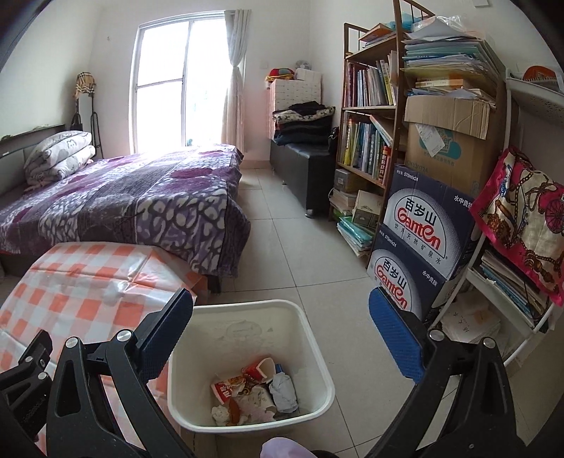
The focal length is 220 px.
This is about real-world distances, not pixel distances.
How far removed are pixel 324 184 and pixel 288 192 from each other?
1.942 ft

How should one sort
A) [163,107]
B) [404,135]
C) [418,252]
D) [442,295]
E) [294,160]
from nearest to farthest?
1. [442,295]
2. [418,252]
3. [404,135]
4. [294,160]
5. [163,107]

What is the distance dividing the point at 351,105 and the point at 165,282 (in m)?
1.09

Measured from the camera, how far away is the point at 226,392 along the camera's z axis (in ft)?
1.23

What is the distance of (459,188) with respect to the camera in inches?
16.94

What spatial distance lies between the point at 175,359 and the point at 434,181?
717 millimetres

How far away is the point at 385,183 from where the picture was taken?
735 mm

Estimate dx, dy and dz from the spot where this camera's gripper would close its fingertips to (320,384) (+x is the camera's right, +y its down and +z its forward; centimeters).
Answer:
(5.5, 19.0, 12.8)

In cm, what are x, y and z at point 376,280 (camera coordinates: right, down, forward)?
(37.8, 20.0, 79.6)

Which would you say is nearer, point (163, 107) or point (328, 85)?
point (328, 85)

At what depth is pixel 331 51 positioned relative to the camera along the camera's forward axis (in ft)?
4.79

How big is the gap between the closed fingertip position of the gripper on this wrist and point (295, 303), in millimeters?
632

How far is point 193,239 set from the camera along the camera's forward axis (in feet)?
1.80

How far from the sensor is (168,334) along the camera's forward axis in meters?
0.08

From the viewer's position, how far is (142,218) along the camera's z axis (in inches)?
21.24

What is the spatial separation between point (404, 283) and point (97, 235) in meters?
1.01

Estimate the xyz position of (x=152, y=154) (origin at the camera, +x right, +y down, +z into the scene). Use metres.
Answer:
(-1.061, -0.625, 1.480)

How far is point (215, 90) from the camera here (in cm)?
209.2

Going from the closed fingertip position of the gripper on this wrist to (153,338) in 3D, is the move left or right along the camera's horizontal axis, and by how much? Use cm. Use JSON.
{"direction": "left", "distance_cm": 5.1}

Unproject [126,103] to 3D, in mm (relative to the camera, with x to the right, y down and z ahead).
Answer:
(-1925, -1568, 1820)

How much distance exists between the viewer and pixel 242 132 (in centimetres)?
223.6

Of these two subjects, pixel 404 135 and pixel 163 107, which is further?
pixel 163 107

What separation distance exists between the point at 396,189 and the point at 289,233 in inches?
24.53

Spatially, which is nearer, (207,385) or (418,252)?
(207,385)

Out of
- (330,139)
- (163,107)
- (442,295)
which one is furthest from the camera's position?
(163,107)

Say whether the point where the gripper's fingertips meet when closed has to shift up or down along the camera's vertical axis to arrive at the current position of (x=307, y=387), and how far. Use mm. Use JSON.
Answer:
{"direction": "down", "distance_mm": 247}

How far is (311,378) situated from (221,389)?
0.23 meters
